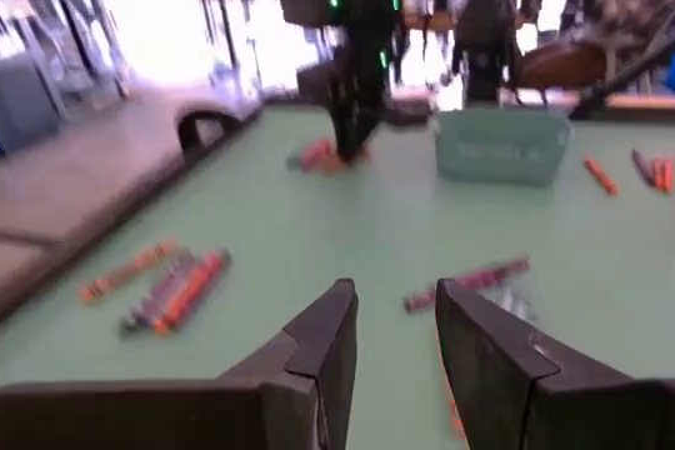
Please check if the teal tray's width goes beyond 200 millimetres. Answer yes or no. no
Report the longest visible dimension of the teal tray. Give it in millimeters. 144 millimetres
